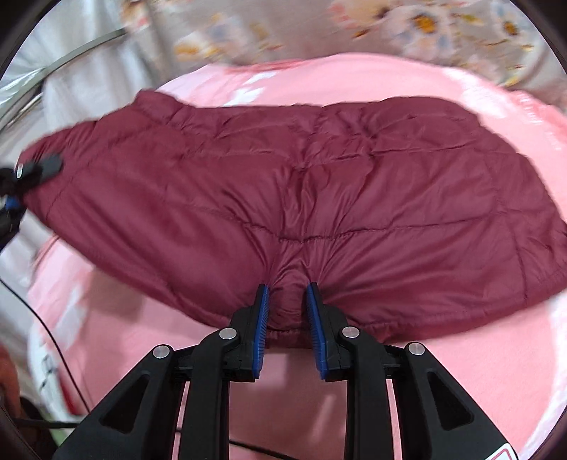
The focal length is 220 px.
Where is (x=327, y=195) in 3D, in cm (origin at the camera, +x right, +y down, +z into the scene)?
(2.8, -2.8, 14.2)

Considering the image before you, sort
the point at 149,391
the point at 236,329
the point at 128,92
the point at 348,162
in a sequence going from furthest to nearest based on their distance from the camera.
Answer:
1. the point at 128,92
2. the point at 348,162
3. the point at 236,329
4. the point at 149,391

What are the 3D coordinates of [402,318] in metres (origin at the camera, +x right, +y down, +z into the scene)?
(0.065, 0.045, 0.103)

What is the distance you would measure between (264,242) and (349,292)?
6.0 centimetres

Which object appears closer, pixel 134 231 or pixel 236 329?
pixel 236 329

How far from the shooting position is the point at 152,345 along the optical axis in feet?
0.437

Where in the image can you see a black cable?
[52, 337]

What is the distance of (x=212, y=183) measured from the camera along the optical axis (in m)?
0.150

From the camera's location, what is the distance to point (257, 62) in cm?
55.2

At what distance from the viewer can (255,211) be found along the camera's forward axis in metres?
0.143

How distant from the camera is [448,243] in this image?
0.112 m

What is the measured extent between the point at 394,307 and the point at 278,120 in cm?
20.4

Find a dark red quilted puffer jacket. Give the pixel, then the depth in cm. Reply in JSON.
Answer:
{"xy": [319, 184], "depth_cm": 14.9}

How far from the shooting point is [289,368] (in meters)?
0.111

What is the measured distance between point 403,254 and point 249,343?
9.8 centimetres

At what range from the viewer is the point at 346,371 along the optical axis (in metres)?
0.063

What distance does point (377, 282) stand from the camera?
116mm

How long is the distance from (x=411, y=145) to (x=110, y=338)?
0.324 metres

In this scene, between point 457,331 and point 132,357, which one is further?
point 132,357
